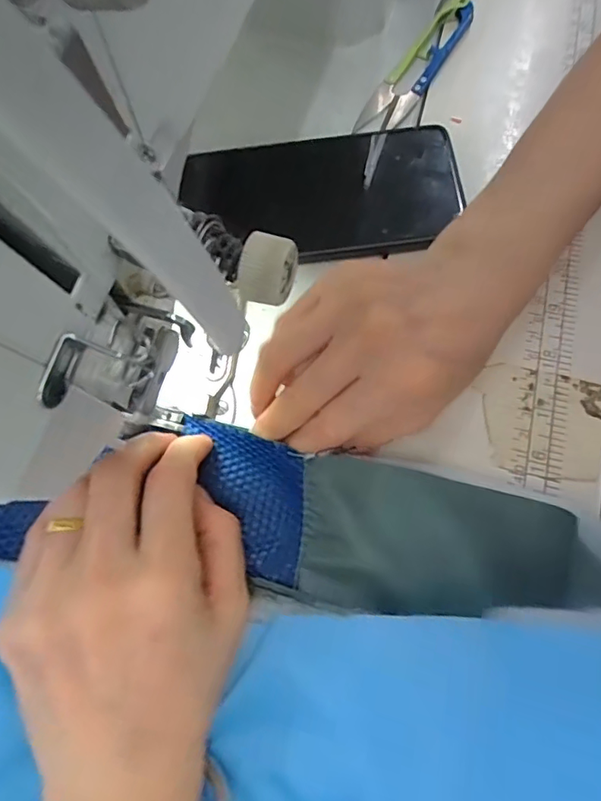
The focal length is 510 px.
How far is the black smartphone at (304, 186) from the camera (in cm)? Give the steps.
Edges: (182, 204), (458, 170)
Actual span parallel to the image plane ≈ 15.8 cm
Span in the image = √((458 - 182)² + (204 - 170)²) = 278 px
Distance from the camera = focal length × actual span / span in the image = 510 × 15.8 / 278 = 29.0 cm
